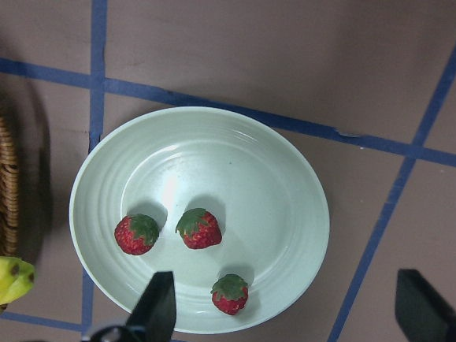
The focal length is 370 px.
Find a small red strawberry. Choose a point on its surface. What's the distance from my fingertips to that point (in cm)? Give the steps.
Where the fingertips would meet: at (285, 277), depth: about 15.9 cm
Small red strawberry: at (198, 228), depth: about 27.5 cm
Ahead = object depth - fingertip depth = 27.5 - 15.9 = 11.6 cm
Right of the fingertips: about -5.6 cm
Down from the fingertips: about -0.8 cm
Total distance = sqrt(ahead^2 + right^2 + down^2) = sqrt(11.6^2 + (-5.6)^2 + (-0.8)^2) = 12.9 cm
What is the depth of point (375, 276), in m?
0.331
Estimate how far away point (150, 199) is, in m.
0.291
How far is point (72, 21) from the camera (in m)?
0.242
